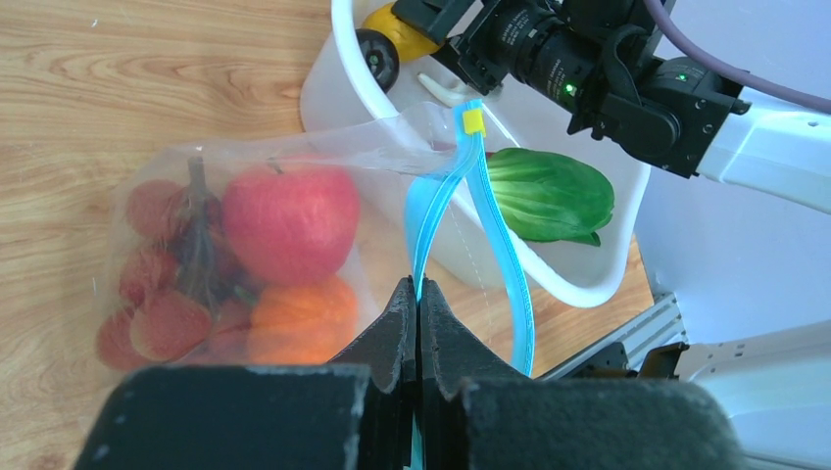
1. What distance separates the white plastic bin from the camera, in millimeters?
300
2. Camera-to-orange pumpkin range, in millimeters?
241
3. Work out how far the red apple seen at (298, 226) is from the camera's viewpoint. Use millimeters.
226
